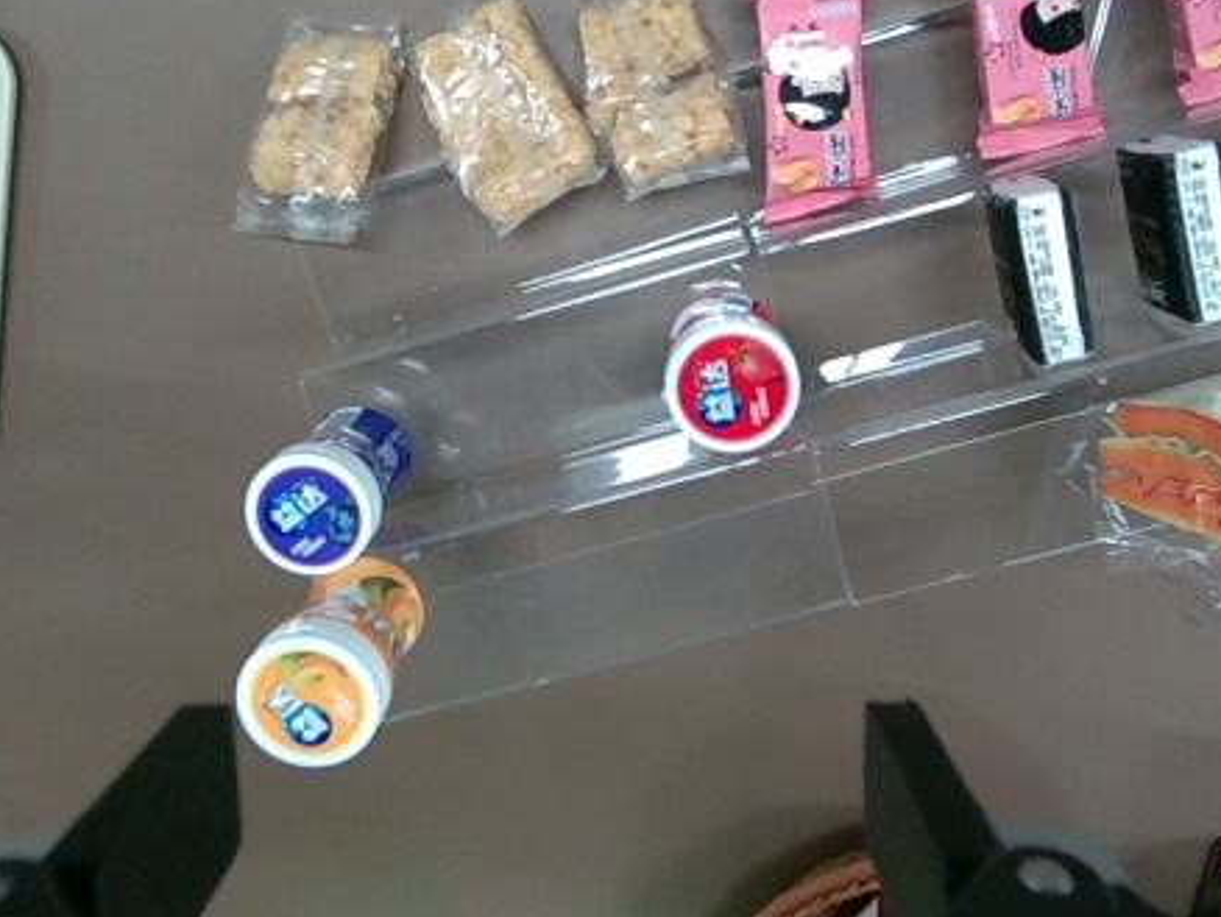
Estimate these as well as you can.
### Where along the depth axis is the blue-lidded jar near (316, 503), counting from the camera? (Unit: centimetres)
45.0 centimetres

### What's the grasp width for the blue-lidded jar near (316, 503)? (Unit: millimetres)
52 millimetres

